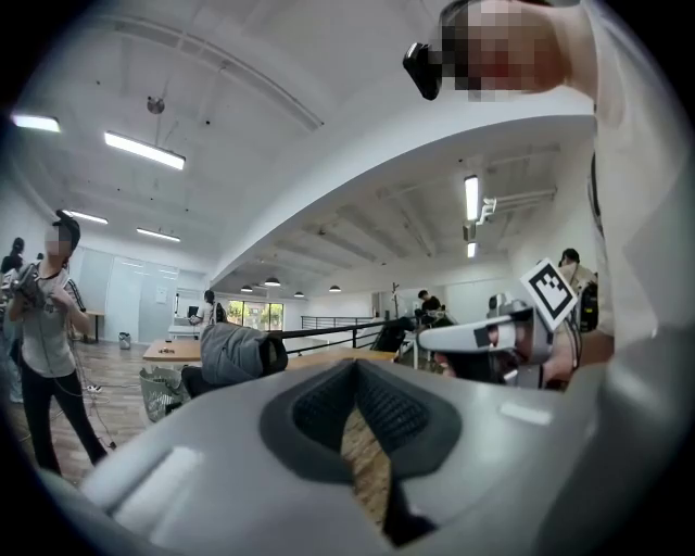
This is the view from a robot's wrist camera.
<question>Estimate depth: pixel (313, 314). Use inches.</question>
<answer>It's roughly 298.4 in from the lens.</answer>
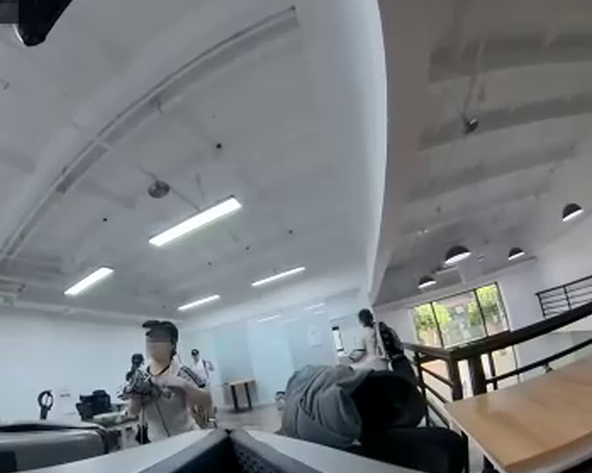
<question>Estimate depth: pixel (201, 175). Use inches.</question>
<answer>It's roughly 130.9 in from the lens.</answer>
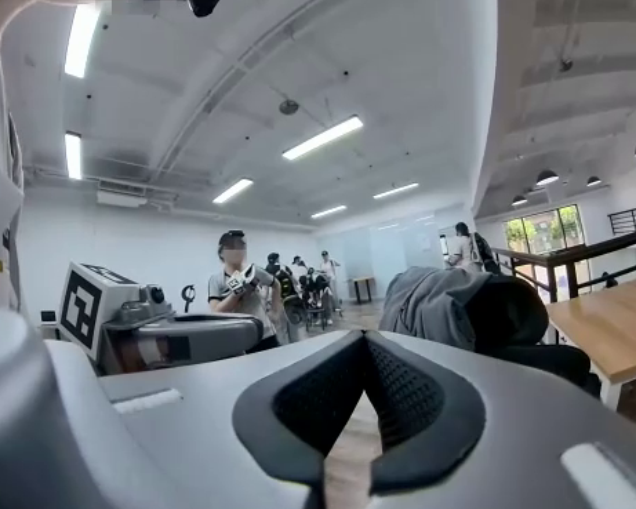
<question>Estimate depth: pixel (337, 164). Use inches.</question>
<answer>It's roughly 188.0 in from the lens.</answer>
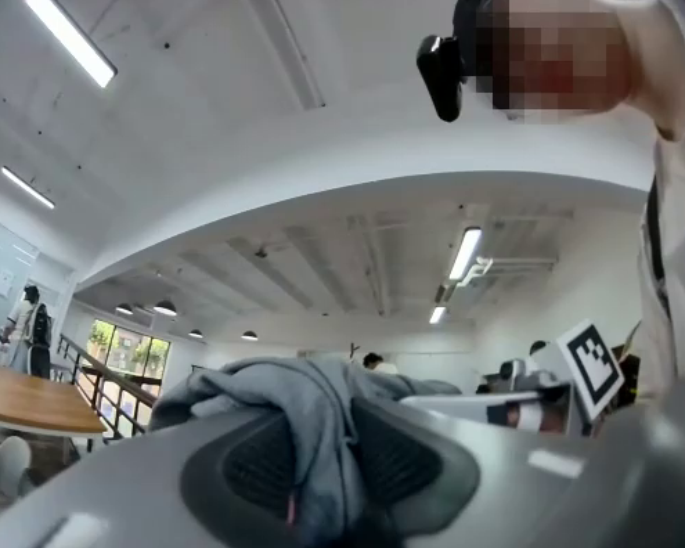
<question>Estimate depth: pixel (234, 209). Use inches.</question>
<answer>It's roughly 49.6 in from the lens.</answer>
